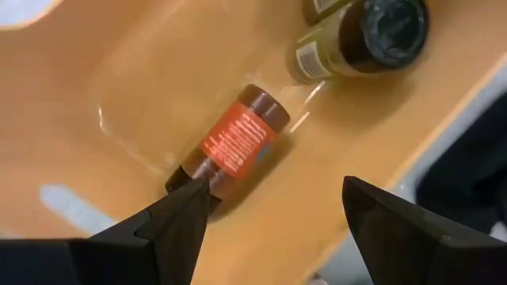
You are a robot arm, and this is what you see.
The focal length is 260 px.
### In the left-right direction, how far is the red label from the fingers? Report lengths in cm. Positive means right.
-2.0

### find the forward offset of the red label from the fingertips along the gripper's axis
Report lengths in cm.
7.9

